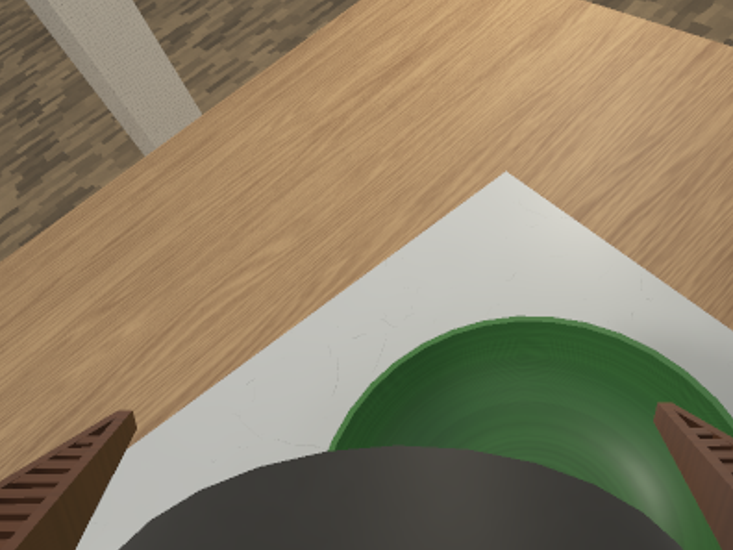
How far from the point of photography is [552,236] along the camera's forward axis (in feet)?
1.21

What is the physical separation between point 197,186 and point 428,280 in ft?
0.75

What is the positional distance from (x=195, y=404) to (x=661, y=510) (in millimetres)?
269

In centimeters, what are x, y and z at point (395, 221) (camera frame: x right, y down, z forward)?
(2.1, -3.8, 41.4)

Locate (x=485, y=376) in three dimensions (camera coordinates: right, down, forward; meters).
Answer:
(0.062, 0.053, 0.295)

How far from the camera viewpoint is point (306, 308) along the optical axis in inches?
15.34

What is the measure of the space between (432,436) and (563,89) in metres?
0.30

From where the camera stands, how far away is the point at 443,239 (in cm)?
39.0

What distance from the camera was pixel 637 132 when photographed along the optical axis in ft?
1.33

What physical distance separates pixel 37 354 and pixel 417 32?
1.359 feet

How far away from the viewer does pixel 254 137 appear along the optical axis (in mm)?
511

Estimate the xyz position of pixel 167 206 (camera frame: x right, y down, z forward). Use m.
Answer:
(-0.162, -0.055, 0.487)

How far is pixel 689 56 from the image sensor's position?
17.13 inches

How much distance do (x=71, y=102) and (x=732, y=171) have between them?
2092mm

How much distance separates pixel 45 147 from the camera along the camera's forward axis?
1882 mm

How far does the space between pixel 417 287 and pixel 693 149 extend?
0.694 ft

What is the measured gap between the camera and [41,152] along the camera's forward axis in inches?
73.58

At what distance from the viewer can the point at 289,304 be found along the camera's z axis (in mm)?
395
